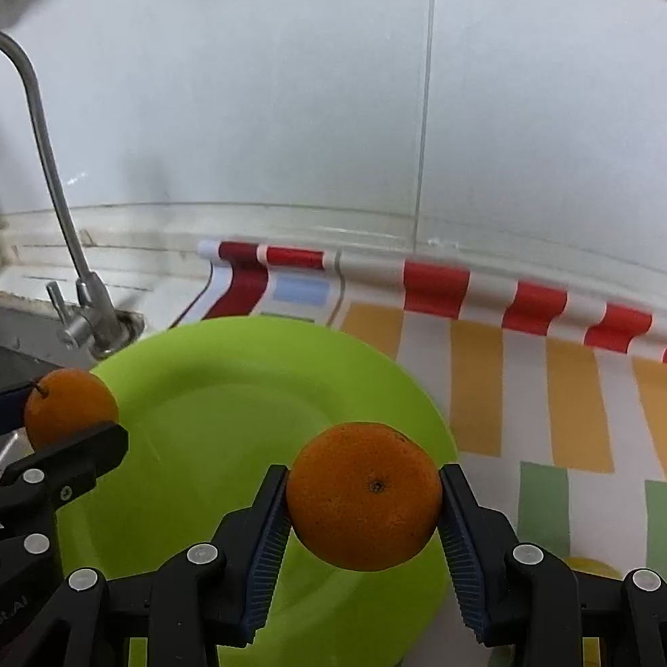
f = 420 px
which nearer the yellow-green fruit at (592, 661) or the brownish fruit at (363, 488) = The brownish fruit.
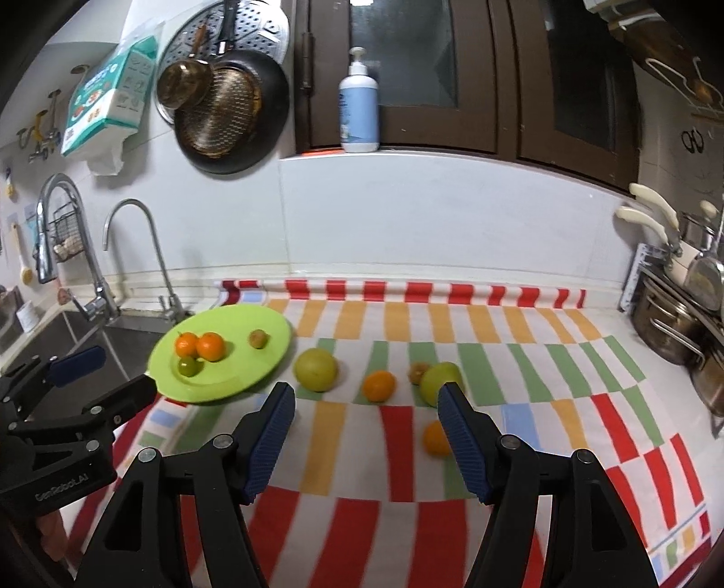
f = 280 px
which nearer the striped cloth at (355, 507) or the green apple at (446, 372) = The striped cloth.
